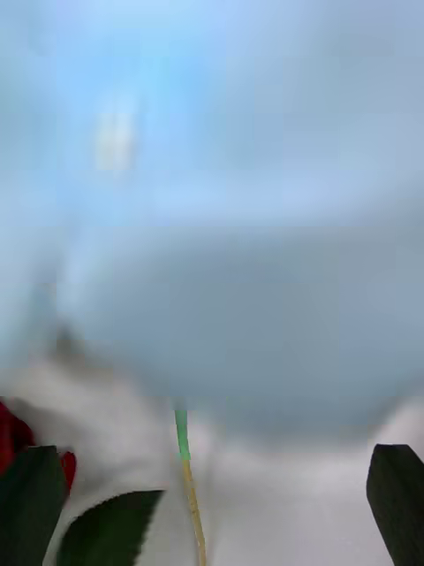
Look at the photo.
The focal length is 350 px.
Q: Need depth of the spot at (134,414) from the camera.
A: 0.138m.
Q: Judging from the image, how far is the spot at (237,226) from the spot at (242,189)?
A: 0.013m.
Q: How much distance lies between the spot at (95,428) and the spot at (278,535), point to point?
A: 0.085m.
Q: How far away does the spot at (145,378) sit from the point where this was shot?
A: 0.135m.
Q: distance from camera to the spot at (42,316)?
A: 0.137m.
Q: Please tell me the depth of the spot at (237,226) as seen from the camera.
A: 0.125m.
